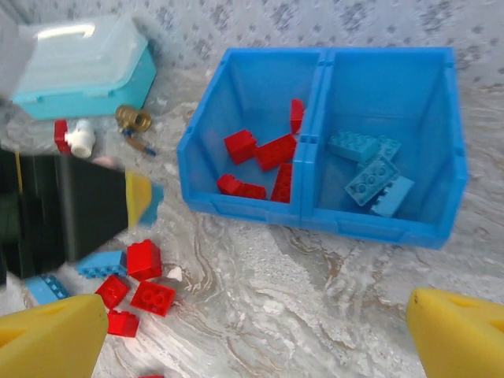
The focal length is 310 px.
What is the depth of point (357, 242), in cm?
37.9
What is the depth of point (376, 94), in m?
0.45
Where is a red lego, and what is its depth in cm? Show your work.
Pixel: (144, 255)
Edge pixels: (142, 241), (145, 279)
Size in the image = sqrt((145 - 142)^2 + (279 - 241)^2) = 38 px
Real size ≈ 4.8 cm
Distance = focal length * real size / size in the image = 310 * 4.8 / 38 = 39.2 cm
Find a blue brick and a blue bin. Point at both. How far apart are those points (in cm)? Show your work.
Blue brick: pixel (380, 172), depth ≈ 39.0 cm
Blue bin: pixel (396, 94), depth ≈ 44.0 cm
Offset across the image ≈ 12.4 cm
Depth offset = 44.0 - 39.0 = 5.0 cm
Straight-line distance = sqrt(offset across the image^2 + depth offset^2) = sqrt(12.4^2 + 5.0^2) = 13.4 cm
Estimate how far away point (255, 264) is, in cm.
38.7
